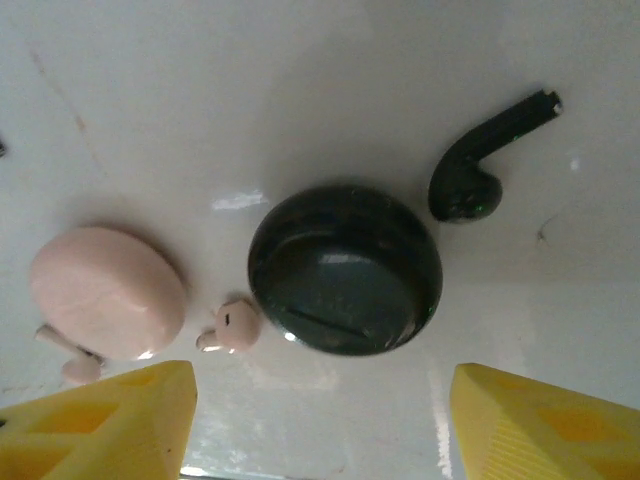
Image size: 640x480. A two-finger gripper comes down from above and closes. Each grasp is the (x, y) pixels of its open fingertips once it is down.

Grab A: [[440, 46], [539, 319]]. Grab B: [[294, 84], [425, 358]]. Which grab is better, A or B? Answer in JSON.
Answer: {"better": "B", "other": "slips"}

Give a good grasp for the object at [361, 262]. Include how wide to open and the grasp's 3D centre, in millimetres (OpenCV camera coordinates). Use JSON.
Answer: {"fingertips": [[252, 152], [433, 333]], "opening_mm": 73, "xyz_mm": [9, 4, 104]}

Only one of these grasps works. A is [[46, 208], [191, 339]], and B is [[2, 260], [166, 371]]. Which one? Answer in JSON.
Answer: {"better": "A", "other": "slips"}

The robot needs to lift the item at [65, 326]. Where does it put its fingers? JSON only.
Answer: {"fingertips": [[23, 213], [206, 343]]}

